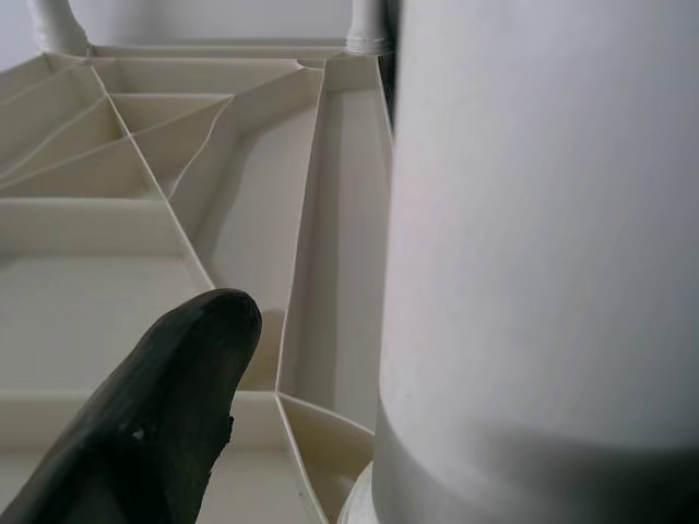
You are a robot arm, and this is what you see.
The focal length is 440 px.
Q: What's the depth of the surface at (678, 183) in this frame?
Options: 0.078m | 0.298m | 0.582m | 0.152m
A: 0.078m
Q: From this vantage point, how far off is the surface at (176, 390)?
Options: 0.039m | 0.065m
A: 0.065m
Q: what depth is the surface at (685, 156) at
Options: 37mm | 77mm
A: 77mm
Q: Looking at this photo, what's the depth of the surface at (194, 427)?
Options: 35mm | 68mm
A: 68mm
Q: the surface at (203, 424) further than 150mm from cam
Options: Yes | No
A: No
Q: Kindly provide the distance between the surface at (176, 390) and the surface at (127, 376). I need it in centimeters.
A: 0.7cm
